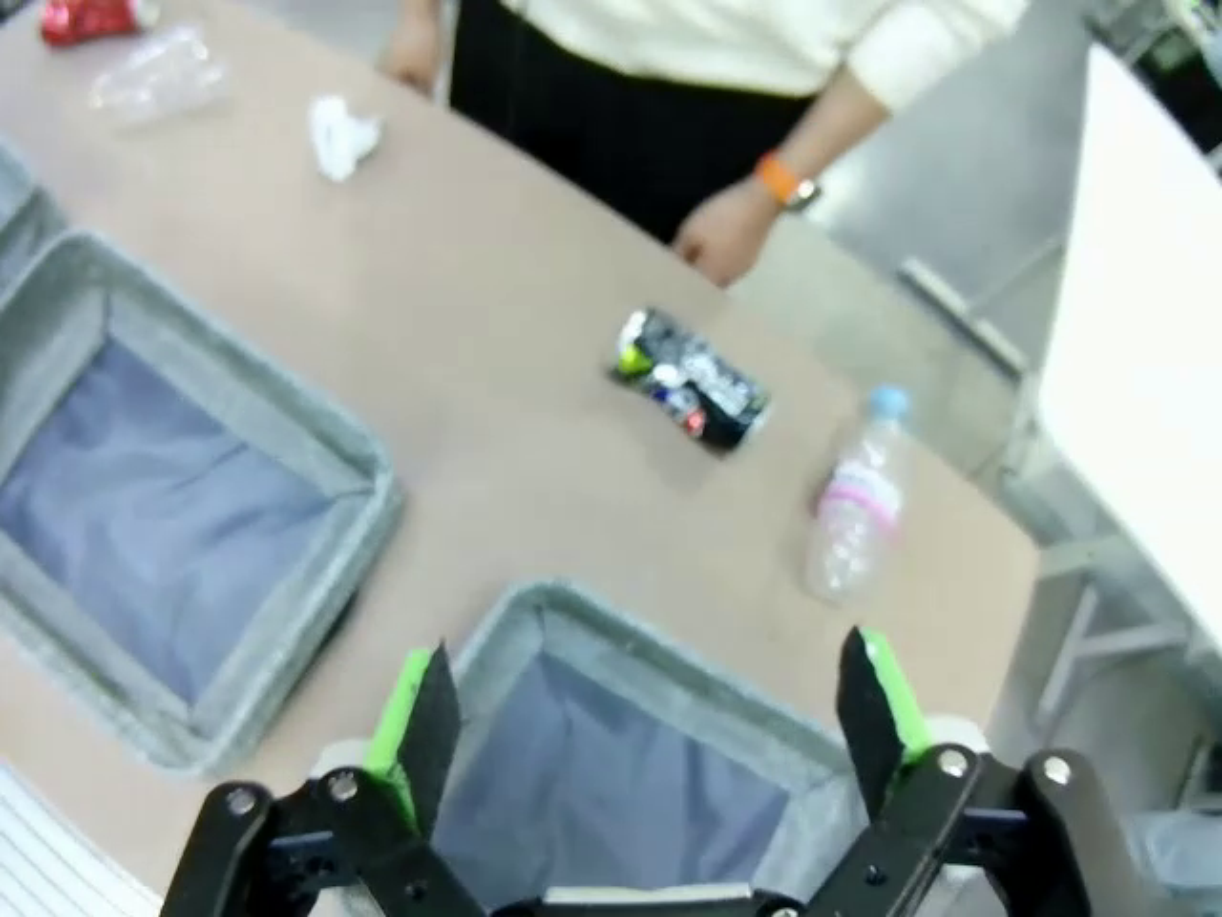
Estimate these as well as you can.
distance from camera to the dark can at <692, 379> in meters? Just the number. 0.465
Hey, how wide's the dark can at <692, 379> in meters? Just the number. 0.055
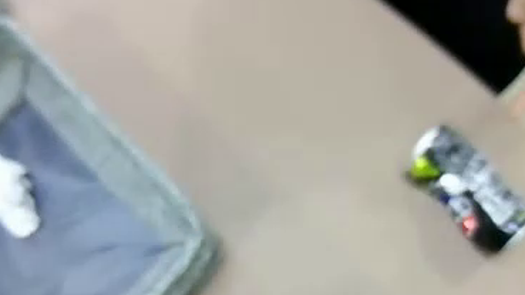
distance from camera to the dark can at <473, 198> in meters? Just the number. 0.398
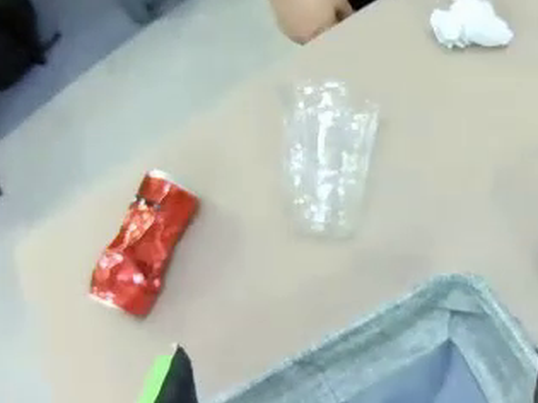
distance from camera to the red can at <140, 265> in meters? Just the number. 0.517
